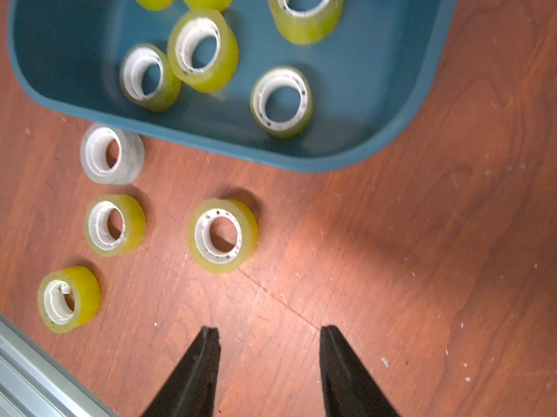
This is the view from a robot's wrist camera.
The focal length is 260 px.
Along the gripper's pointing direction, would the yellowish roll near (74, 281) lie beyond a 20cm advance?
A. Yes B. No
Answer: B. No
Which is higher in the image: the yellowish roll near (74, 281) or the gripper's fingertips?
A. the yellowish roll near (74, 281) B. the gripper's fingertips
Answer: A. the yellowish roll near (74, 281)
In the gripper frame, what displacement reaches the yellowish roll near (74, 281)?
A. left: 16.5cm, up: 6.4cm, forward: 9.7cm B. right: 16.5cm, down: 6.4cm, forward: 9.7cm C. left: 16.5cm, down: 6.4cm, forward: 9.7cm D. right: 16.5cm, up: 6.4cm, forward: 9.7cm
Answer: C. left: 16.5cm, down: 6.4cm, forward: 9.7cm
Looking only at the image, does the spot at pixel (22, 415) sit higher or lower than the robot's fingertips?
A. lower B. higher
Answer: A. lower
